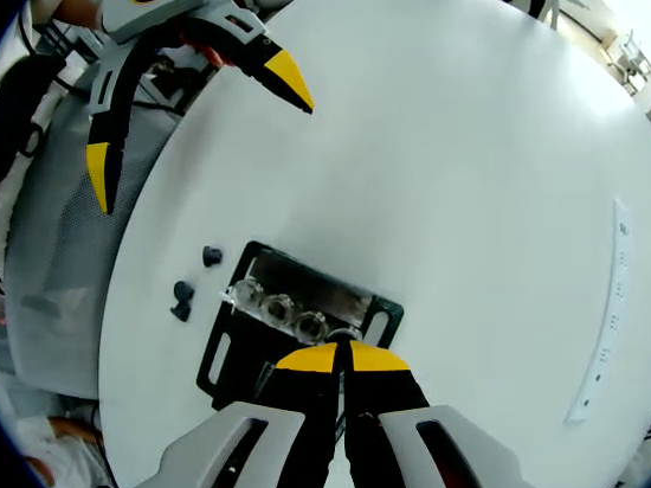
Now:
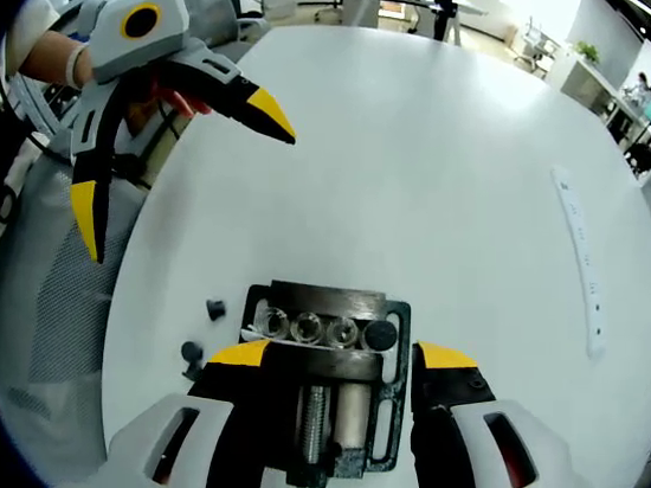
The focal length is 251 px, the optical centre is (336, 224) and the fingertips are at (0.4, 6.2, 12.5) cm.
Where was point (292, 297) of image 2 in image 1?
[276, 274]
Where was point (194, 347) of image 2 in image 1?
[185, 287]
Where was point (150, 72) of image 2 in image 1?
[175, 24]
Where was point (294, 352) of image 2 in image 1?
[260, 328]
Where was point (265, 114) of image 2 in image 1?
[282, 81]
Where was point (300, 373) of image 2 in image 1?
[266, 349]
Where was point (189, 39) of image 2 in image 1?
out of view
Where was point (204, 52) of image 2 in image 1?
[229, 7]
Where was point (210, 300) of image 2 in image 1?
[208, 246]
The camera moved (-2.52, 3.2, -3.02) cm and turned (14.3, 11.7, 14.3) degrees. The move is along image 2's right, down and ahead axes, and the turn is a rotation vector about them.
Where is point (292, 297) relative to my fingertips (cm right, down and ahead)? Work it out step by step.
In image 1: (276, 274)
Lens distortion: small
Corrected for the turn = (276, 274) rotated by (-14.3, -11.7, -14.3) degrees = (235, 374)
Shift in y = 374 - 297 = 77 px
Pixels from centre = 374 - 224 = 150 px
Depth = (focal length * move down - pixels from centre * move ahead) / shift = (251 * 3.2 - 150 * (-3.02)) / 77 = (803.2 - (-453)) / 77 = 1256.2 / 77 = 16.3 cm
Right of the camera: about -2.9 cm
Down from the camera: about 5.0 cm
Offset = (right, down, depth) - fingertips = (-2.9, 5.0, 16.3) - (0.4, 6.2, 12.5) = (-3.3, -1.2, 3.8) cm
Would closing now pinch that exact spot? no
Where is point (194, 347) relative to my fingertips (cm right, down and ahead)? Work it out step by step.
In image 1: (185, 287)
Lens distortion: large, but it mostly cancels out here
Corrected for the turn = (185, 287) rotated by (-14.3, -11.7, -14.3) degrees = (113, 435)
Shift in y = 435 - 347 = 88 px
Pixels from centre = 435 - 224 = 211 px
Depth = (focal length * move down - pixels from centre * move ahead) / shift = (251 * 3.2 - 211 * (-3.02)) / 88 = (803.2 - (-637.22)) / 88 = 1440.42 / 88 = 16.4 cm
Right of the camera: about -11.6 cm
Down from the camera: about 10.0 cm
Offset = (right, down, depth) - fingertips = (-11.6, 10.0, 16.4) - (0.4, 6.2, 12.5) = (-12.0, 3.8, 3.9) cm
Would closing now pinch that exact spot? no
